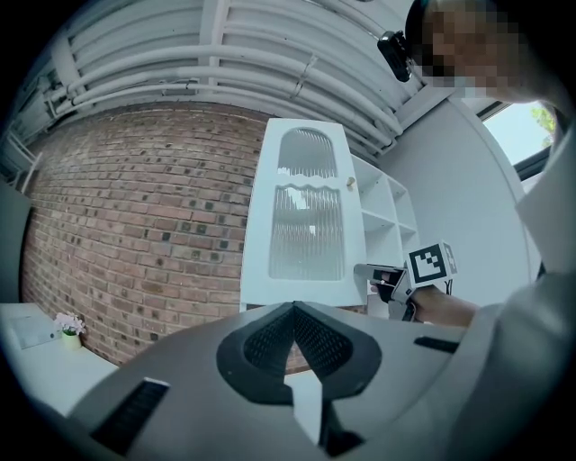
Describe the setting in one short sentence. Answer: It is an indoor room with a brick wall and white pipes along the ceiling.
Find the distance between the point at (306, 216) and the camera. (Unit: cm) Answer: It's about 35.4 centimeters away.
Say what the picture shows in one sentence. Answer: A wide-angle view past a dark gripper shows a white cabinet with a ribbed glass door against a brick wall, with a person at the right holding a device with a black-and-white marker.
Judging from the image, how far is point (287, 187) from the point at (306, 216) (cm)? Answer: approx 9.7 centimeters
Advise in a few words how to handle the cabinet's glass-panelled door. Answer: Pull it gently by the knob.
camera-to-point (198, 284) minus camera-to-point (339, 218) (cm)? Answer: My estimate is 14.8 centimeters.
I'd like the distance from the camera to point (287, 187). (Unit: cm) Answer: The depth is 36.5 centimeters.
